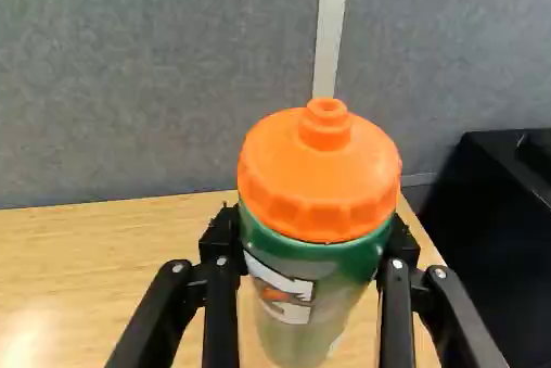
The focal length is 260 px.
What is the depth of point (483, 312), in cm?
57.4
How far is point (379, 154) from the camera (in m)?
0.098
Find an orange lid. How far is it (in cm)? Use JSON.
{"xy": [318, 168], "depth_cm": 9.0}
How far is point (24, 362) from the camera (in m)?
0.302
